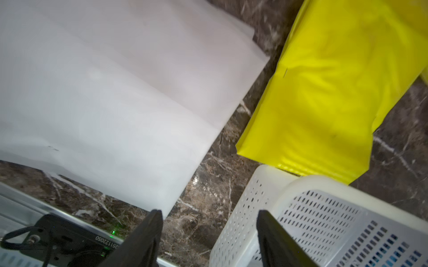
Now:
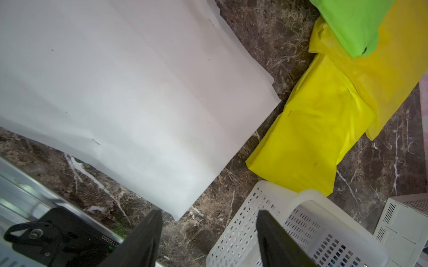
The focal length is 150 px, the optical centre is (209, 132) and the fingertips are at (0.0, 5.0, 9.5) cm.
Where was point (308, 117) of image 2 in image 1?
[313, 73]
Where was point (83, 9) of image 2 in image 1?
out of view
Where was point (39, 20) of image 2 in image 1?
out of view
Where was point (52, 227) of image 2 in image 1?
[47, 232]
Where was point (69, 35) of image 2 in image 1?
out of view
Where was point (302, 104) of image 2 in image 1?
[301, 55]
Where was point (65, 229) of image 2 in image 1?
[59, 233]
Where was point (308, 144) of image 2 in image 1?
[318, 109]
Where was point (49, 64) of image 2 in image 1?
out of view
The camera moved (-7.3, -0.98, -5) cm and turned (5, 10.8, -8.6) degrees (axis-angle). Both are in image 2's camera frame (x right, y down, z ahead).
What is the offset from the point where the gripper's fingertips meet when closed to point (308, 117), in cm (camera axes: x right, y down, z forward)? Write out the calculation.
In image 1: (313, 73)
Lens distortion: small
Without the rotation = (313, 73) rotated by (-5, -10.8, 8.6) degrees = (279, 105)
Shift in x = 279 - 308 = -29 px
Pixels from centre = 279 - 209 = 70 px
Depth = (focal length · move right - pixels from centre · move ahead) / shift = (150 · (-7.3) - 70 · (-5)) / (-29) = (-1095 - (-350)) / (-29) = -745 / (-29) = 25.7 cm
Right of the camera ≈ 17.0 cm
Down from the camera ≈ -2.4 cm
Offset = (right, down, depth) - fingertips = (17.0, -2.4, 25.7) - (0.0, 5.0, 9.5) = (17.0, -7.4, 16.2) cm
Is that point where the fingertips would close? no
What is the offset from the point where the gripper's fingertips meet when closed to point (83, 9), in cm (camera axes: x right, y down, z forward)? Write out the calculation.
In image 1: out of view, so can't triangulate
Depth by eye ≈ 16.5 cm
Right of the camera ≈ -14.0 cm
Down from the camera ≈ -12.8 cm
Offset = (right, down, depth) - fingertips = (-14.0, -12.8, 16.5) - (0.0, 5.0, 9.5) = (-14.0, -17.8, 7.0) cm
Is that point where the fingertips would close? no
